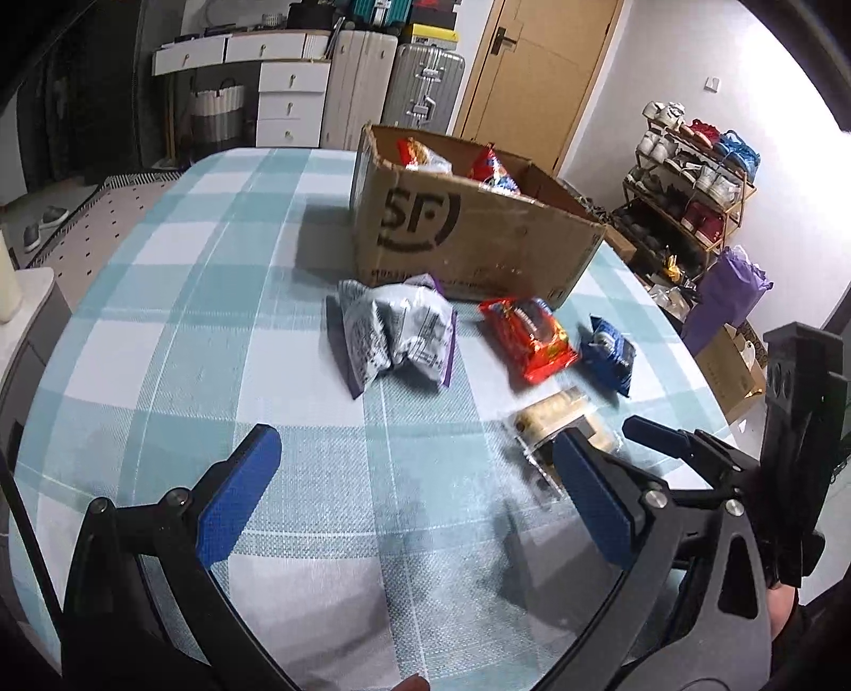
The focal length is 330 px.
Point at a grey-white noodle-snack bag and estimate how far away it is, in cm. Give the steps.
Location: (394, 325)
Endpoints: (345, 337), (454, 328)
Apparent span = √((454 - 345)² + (337 - 328)²) = 109 px
True span ≈ 6.9 cm
Distance from the camera = focal length · true span / apparent span = 330 · 6.9 / 109 = 20.9 cm
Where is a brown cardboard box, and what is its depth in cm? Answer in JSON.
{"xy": [485, 243], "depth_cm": 23.6}
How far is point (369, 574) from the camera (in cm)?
12.7
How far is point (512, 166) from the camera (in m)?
0.335
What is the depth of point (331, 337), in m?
0.224
